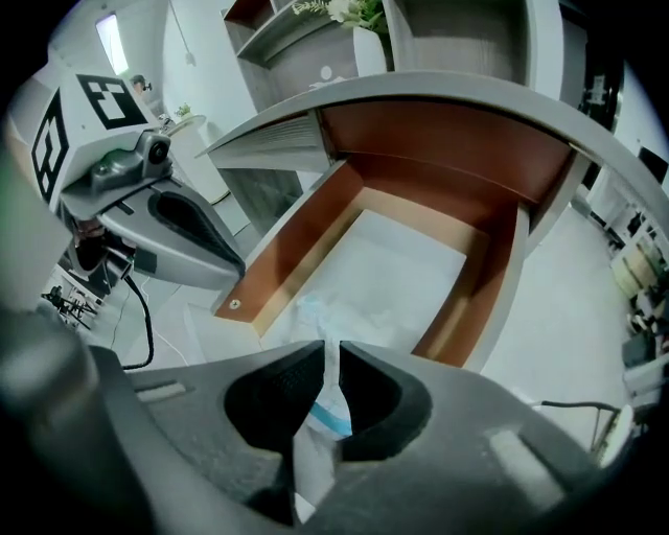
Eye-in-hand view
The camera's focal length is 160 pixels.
<question>Between the open drawer at (303,235) and the spot at pixel (270,167), how far is it? Roughly is fine. Say it as you would aloud.</question>
<answer>seven inches</answer>
<question>For this image, determine the depth of the open drawer at (303,235). Roughly is fine. Say it as you would aloud.</question>
<answer>seven inches</answer>
<question>Given the spot at pixel (452,251) and the spot at pixel (270,167), return the one farther from the camera.</question>
<answer>the spot at pixel (270,167)</answer>
<question>How far is the spot at pixel (384,133) from where the picture was taken? Roughly is fine. Say it as you would aloud.</question>
<answer>four inches</answer>
<question>which one is more distant the spot at pixel (326,235) or the spot at pixel (465,315)</question>
<answer>the spot at pixel (326,235)</answer>
<question>How far back from the lens is the spot at pixel (468,228)? Roughly is fine. Say it as you would aloud.</question>
<answer>five inches</answer>
<question>distance camera the spot at pixel (423,153)
Roughly is fine. Say it as you would aloud.</question>
<answer>four inches</answer>
<question>Find the real distance, not the image one, between the spot at pixel (452,251) and the spot at pixel (465,315). Roughly is fine. Say it as you would aloud.</question>
<answer>two inches</answer>
